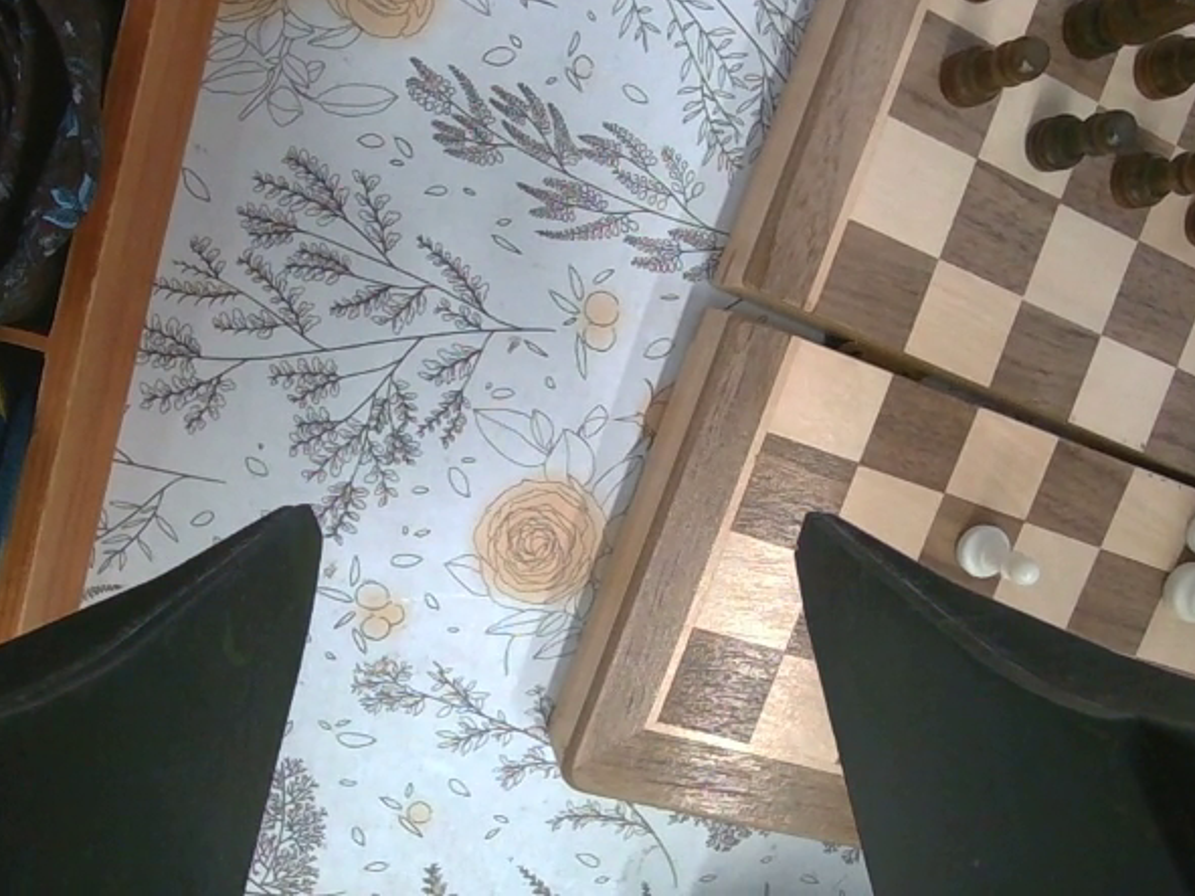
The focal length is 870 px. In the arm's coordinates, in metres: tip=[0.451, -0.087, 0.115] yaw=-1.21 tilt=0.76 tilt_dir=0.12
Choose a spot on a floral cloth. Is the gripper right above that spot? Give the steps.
Floral cloth: at (490, 102)
Where the gripper would land: (483, 434)
Gap right in the image ≈ 0.003 m
Gap up in the image ≈ 0.092 m
Image right, in the arm's axes = (cos(yaw), sin(yaw)) = (cos(-1.21), sin(-1.21)) = (0.353, -0.936)
Image up, in the arm's axes = (-sin(yaw), cos(yaw)) = (0.936, 0.353)
Move = gap right * image right + gap up * image up = 0.003 * (0.353, -0.936) + 0.092 * (0.936, 0.353) = (0.087, 0.030) m
Target = tip + move = (0.451, -0.087) + (0.087, 0.030) = (0.538, -0.057) m
Length of the move = sqrt(0.087^2 + 0.030^2) = 0.092 m
Lined up (within 0.02 m)? 0.092 >= 0.02, so no
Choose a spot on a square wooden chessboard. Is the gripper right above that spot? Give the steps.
Square wooden chessboard: at (692, 729)
Where the gripper would land: (483, 434)
Gap right in the image ≈ 0.057 m
Gap up in the image ≈ -0.086 m
Image right, in the arm's axes = (cos(yaw), sin(yaw)) = (cos(-1.21), sin(-1.21)) = (0.353, -0.936)
Image up, in the arm's axes = (-sin(yaw), cos(yaw)) = (0.936, 0.353)
Move = gap right * image right + gap up * image up = 0.057 * (0.353, -0.936) + (-0.086) * (0.936, 0.353) = (-0.060, -0.084) m
Target = tip + move = (0.451, -0.087) + (-0.060, -0.084) = (0.391, -0.171) m
Length of the move = sqrt((-0.060)^2 + (-0.084)^2) = 0.103 m
Lined up (within 0.02 m)? 0.103 >= 0.02, so no
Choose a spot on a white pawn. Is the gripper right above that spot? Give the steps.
White pawn: at (989, 561)
Where the gripper would land: (483, 434)
Gap right in the image ≈ 0.147 m
Gap up in the image ≈ -0.038 m
Image right, in the arm's axes = (cos(yaw), sin(yaw)) = (cos(-1.21), sin(-1.21)) = (0.353, -0.936)
Image up, in the arm's axes = (-sin(yaw), cos(yaw)) = (0.936, 0.353)
Move = gap right * image right + gap up * image up = 0.147 * (0.353, -0.936) + (-0.038) * (0.936, 0.353) = (0.016, -0.151) m
Target = tip + move = (0.451, -0.087) + (0.016, -0.151) = (0.467, -0.238) m
Length of the move = sqrt(0.016^2 + (-0.151)^2) = 0.152 m
Lined up (within 0.02 m)? 0.152 >= 0.02, so no
